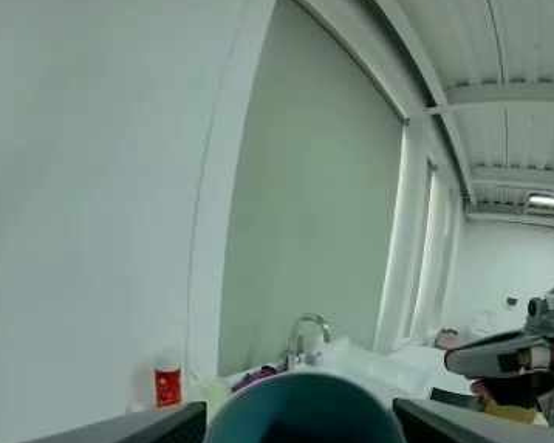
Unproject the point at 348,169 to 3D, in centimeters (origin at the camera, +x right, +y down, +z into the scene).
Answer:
(39.8, -30.6, 131.9)

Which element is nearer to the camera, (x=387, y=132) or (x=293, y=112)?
(x=293, y=112)

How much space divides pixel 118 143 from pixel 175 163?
0.439 ft

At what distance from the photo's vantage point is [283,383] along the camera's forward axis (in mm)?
82

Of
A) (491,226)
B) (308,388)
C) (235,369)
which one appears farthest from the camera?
(491,226)

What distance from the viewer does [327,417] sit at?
77mm

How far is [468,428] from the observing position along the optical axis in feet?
0.117

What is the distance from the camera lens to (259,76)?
2.924 ft

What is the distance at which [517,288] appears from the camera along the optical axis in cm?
288.5

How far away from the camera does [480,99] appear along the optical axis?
1.593 m

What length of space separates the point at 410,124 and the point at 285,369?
2.251 metres

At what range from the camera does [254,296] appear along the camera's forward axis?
0.856 m

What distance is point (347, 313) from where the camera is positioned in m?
1.326

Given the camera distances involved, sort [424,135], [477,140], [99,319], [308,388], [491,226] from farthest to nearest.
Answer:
1. [491,226]
2. [477,140]
3. [424,135]
4. [99,319]
5. [308,388]

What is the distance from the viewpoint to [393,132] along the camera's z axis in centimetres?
180.4

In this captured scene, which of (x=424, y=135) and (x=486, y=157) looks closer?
(x=424, y=135)

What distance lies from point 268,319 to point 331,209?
0.644m

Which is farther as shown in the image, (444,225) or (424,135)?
(444,225)

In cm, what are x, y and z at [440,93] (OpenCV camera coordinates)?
(130.1, -116.7, 168.5)

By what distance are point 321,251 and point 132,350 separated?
2.966ft

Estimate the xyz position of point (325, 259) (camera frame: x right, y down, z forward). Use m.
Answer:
(0.248, 0.189, 1.168)

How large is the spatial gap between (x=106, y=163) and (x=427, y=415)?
605 mm

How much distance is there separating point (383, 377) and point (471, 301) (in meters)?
4.281
